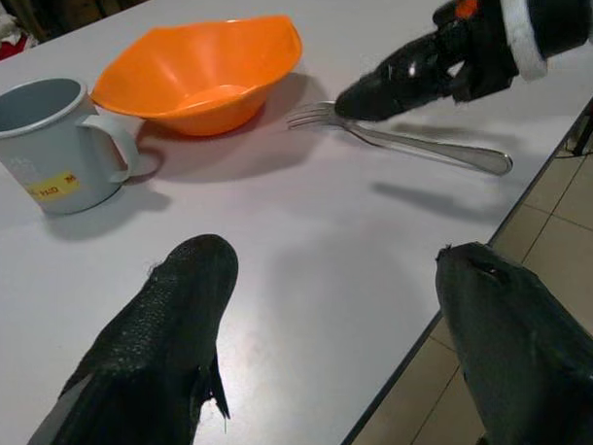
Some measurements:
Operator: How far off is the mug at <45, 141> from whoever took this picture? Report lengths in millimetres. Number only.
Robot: 257
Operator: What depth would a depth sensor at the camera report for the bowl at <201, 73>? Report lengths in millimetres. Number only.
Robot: 404
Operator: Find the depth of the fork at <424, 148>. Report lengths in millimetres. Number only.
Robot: 305
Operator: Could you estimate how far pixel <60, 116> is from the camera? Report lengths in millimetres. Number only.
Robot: 255
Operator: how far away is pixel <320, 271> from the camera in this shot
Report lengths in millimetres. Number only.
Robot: 244
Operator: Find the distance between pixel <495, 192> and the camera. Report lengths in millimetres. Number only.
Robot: 270
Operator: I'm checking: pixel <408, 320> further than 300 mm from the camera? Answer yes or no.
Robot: no
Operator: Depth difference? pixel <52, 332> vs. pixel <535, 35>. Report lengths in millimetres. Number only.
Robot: 43
